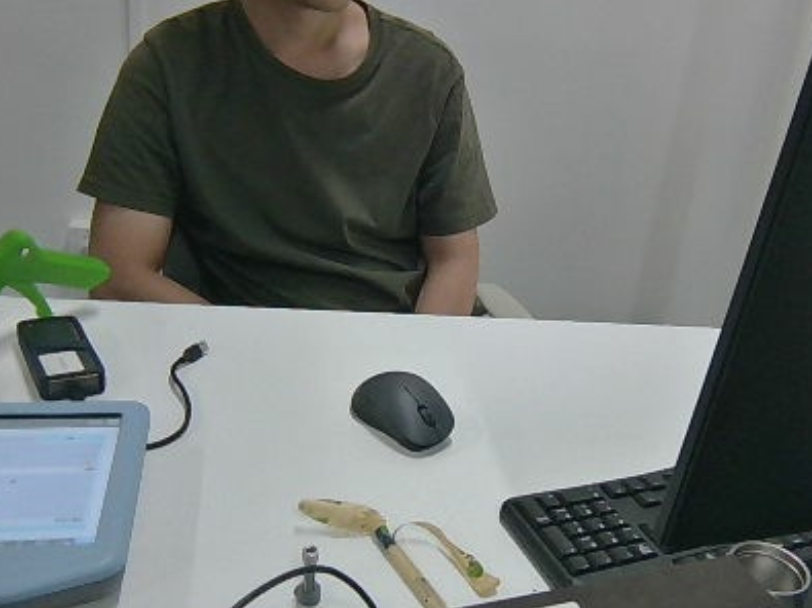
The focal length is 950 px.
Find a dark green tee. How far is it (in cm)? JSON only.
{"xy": [303, 185], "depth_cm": 120.3}
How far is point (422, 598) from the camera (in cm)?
65.7
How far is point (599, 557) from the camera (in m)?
0.696
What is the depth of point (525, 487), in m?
0.798
